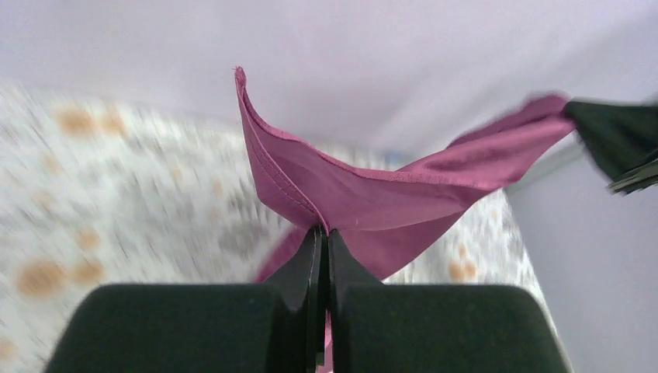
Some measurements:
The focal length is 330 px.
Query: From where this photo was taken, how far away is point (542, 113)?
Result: 31.5 cm
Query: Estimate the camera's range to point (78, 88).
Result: 43.6 cm
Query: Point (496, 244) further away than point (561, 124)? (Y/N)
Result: Y
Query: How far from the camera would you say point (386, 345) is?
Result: 3.1 cm
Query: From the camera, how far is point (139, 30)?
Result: 36.9 cm
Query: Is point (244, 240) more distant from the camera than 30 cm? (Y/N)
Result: Y
